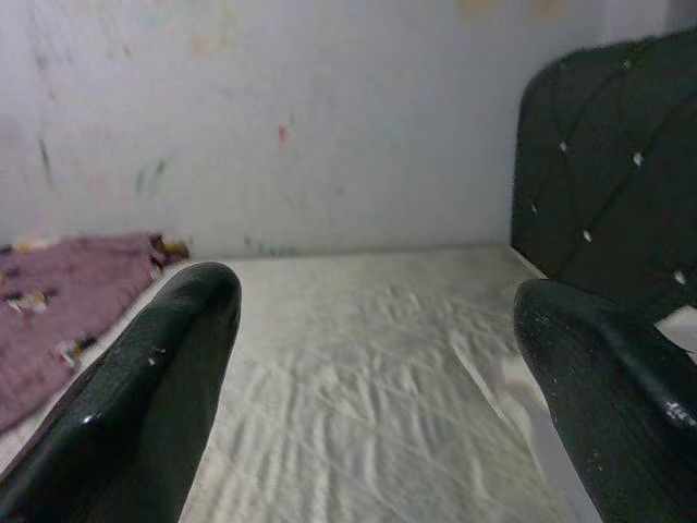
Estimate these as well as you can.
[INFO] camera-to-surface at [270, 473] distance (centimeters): 61.5
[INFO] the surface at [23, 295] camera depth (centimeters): 114.3
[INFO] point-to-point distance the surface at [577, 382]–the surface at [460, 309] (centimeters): 97.8
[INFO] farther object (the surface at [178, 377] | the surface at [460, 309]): surface at [460, 309]
